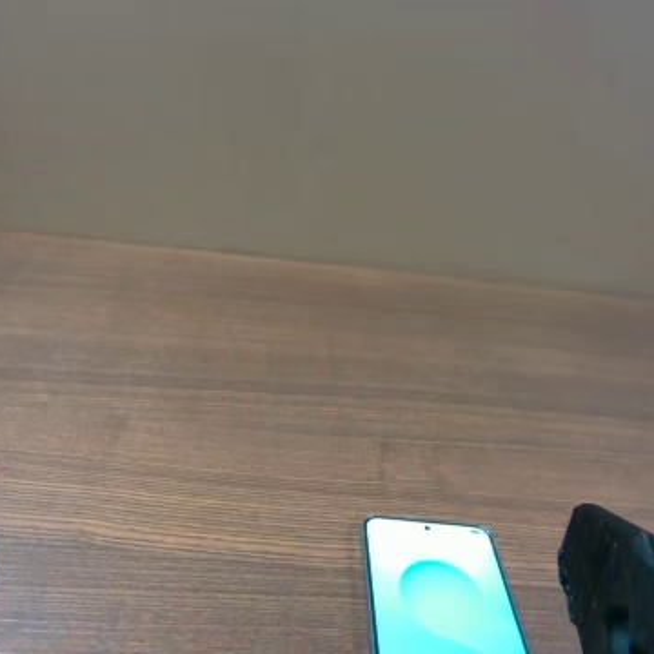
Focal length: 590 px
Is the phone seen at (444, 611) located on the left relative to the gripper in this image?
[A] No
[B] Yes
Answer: A
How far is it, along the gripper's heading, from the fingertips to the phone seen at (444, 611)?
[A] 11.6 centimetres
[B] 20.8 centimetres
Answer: A
